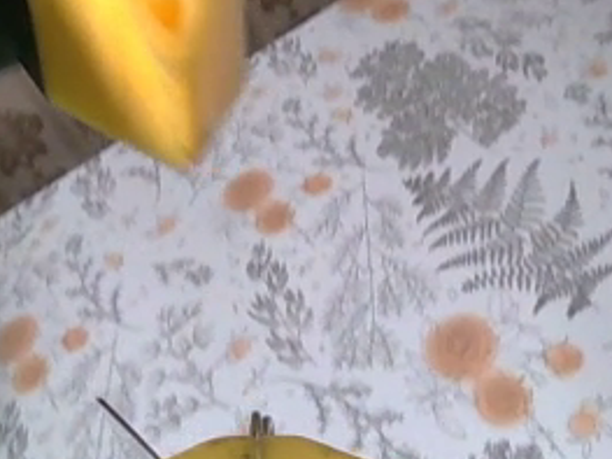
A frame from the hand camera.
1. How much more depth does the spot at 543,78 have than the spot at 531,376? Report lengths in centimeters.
About 13.4 centimetres.
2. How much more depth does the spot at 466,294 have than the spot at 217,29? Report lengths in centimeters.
About 43.0 centimetres.
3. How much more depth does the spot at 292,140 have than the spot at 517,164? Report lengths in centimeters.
About 9.3 centimetres.
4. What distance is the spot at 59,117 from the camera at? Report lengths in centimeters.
About 80.9 centimetres.
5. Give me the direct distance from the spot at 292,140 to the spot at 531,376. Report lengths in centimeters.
About 27.2 centimetres.
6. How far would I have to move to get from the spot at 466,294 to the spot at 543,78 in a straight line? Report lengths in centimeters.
About 18.2 centimetres.
